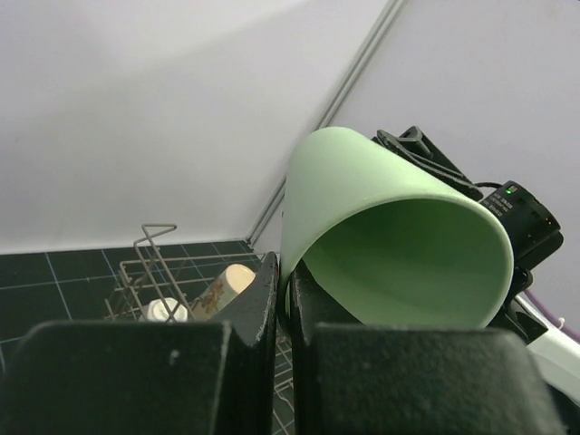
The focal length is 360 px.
> Is the surface at (369, 107) nearer the camera than the surface at (554, 356), or is it the reverse?
surface at (554, 356)
> Between the surface at (18, 294) and the surface at (469, 63), what's closest to the camera?
surface at (18, 294)
> Checking: how far is the surface at (461, 227) from my camera right now (metres)? Digits only.
0.15
> Farther one, the surface at (124, 172) or the surface at (31, 322)?
surface at (124, 172)
